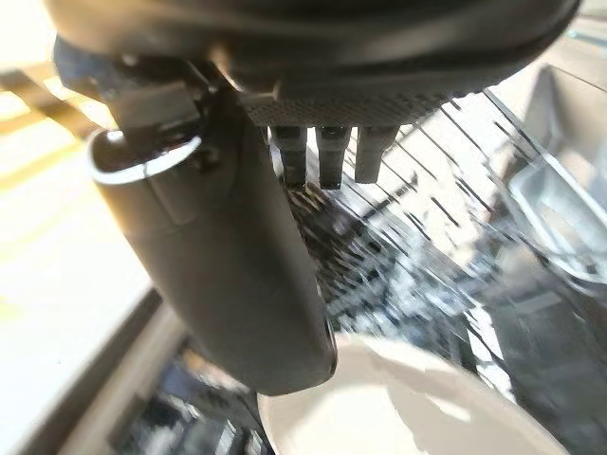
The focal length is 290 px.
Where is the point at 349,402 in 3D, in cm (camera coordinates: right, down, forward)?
(3.2, 11.4, 19.9)

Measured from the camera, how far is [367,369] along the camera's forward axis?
0.624 feet

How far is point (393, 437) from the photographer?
18.4 centimetres

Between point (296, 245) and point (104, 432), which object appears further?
point (104, 432)

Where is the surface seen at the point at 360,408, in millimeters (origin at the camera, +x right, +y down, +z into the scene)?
(39, 116, 194)

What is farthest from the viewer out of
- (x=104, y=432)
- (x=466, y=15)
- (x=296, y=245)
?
(x=104, y=432)

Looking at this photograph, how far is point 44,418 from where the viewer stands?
0.476ft

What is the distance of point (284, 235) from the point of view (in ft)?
0.231

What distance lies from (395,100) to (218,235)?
4.8cm

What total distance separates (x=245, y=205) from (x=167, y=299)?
0.033 metres

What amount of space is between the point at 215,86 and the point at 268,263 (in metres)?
0.037

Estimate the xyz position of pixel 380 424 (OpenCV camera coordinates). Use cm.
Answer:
(5.1, 12.2, 18.8)

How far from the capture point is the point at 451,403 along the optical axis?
0.161 m

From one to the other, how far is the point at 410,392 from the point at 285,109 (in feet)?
0.585

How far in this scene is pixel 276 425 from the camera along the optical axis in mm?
211

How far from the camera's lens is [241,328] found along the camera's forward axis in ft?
0.239

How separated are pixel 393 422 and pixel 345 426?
35 millimetres

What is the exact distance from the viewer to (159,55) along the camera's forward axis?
0.047 metres

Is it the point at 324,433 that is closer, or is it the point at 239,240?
the point at 239,240

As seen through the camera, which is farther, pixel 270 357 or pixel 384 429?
pixel 384 429

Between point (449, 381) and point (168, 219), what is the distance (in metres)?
0.170

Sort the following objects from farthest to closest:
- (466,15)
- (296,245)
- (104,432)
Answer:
(104,432), (296,245), (466,15)

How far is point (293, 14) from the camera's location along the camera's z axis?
0.041 m
